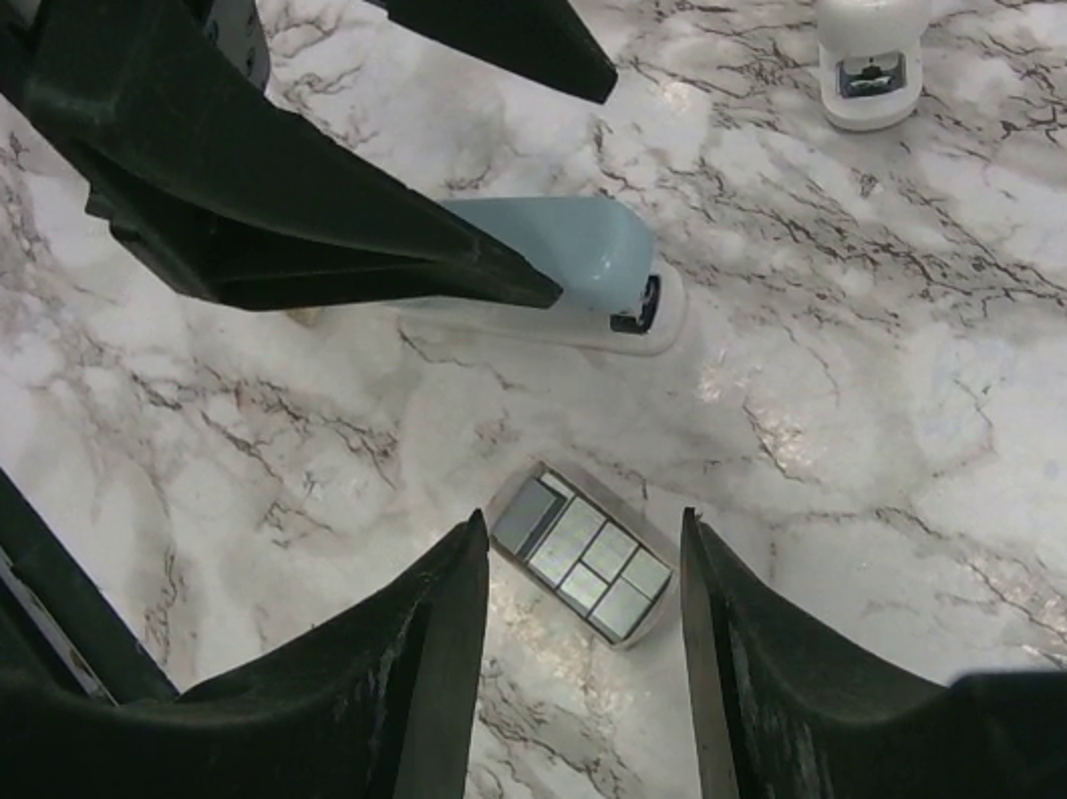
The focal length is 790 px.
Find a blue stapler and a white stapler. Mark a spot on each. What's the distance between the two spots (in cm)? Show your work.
Blue stapler: at (550, 254), depth ≈ 20.9 cm
White stapler: at (866, 23), depth ≈ 20.1 cm
Gap across the image ≈ 10.0 cm
Depth gap = 20.9 - 20.1 = 0.8 cm
Distance = √(gap across the image² + depth gap²) = √(10.0² + 0.8²) = 10.0 cm
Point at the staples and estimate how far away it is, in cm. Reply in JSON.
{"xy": [582, 550], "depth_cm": 23.7}
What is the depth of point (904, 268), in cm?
23.3
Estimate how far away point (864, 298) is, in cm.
23.5
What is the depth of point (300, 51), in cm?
31.7
